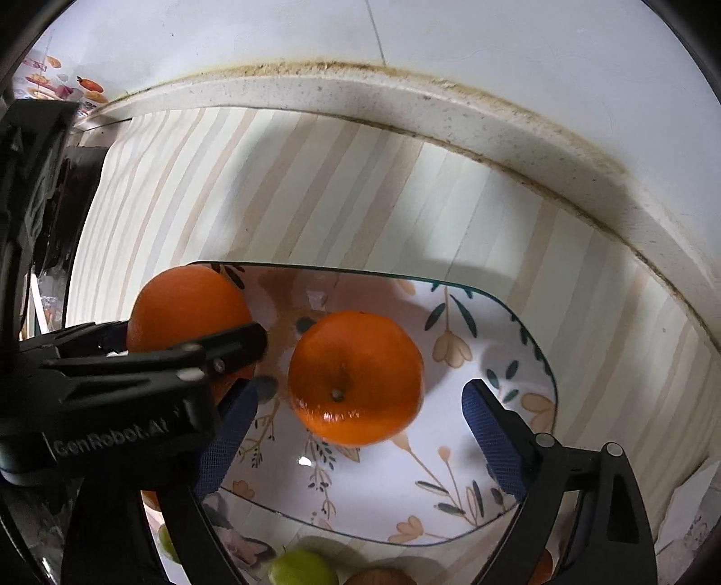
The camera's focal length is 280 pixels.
**Question:** Could a parallel gripper set to 8.1 cm close around the smaller orange at <356, 368>? Yes or no?
**Answer:** Yes

**Question:** Guess how far the smaller orange at <356, 368> is from the lens. In cm, please.
**Answer:** In this image, the depth of the smaller orange at <356, 368> is roughly 10.2 cm.

